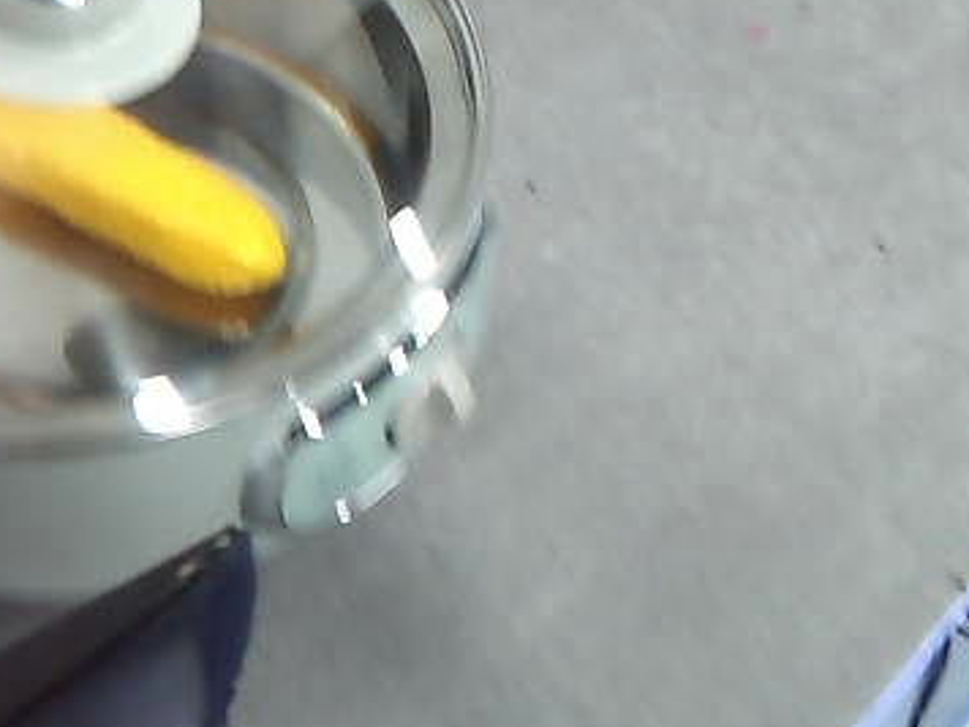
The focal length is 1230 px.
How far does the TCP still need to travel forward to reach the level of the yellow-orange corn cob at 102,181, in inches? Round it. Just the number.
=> 11
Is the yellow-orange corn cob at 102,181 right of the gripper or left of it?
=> left
